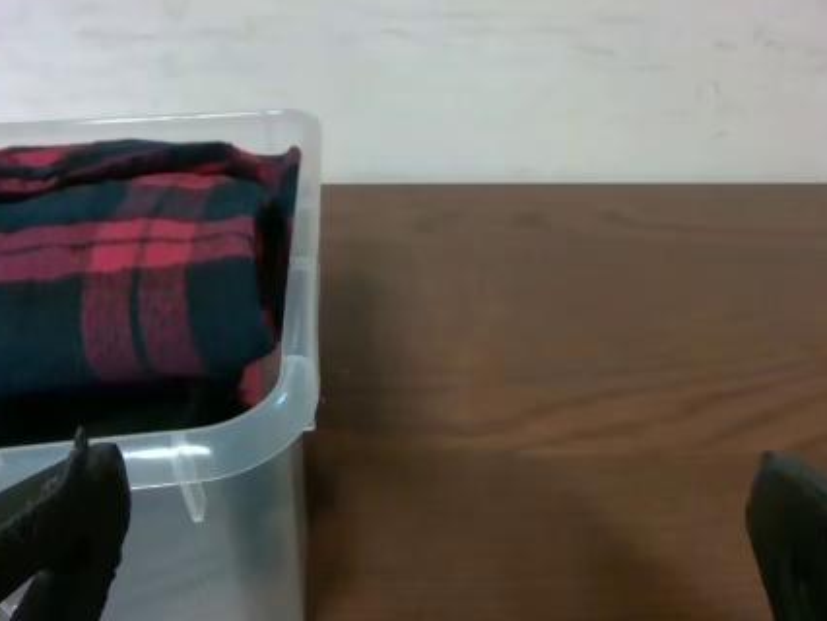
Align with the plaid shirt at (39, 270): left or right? left
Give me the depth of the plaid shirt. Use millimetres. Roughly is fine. 178
